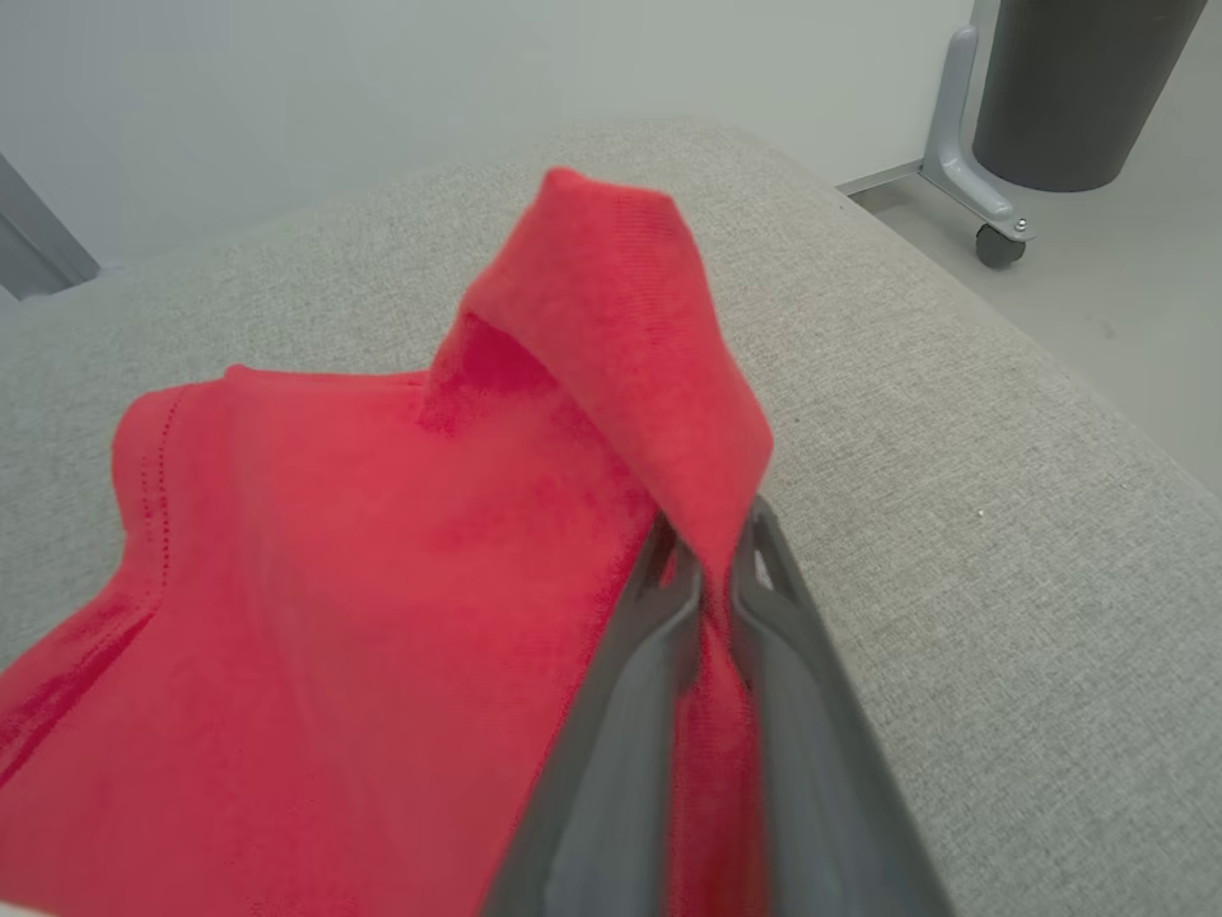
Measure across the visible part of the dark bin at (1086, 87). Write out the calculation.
Actual span ≈ 23.5 cm
Edges: (988, 69), (1155, 101)
Apparent span = √((1155 - 988)² + (101 - 69)²) = 170 px
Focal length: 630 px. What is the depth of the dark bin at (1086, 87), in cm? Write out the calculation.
Distance from the camera = focal length × actual span / apparent span = 630 × 23.5 / 170 = 87.1 cm
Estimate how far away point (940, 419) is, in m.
0.222
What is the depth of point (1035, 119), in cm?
89.7
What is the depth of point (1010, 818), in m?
0.149
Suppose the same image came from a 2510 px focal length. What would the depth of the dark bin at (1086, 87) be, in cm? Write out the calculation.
Distance from the camera = focal length × actual span / apparent span = 2510 × 23.5 / 170 = 347.0 cm
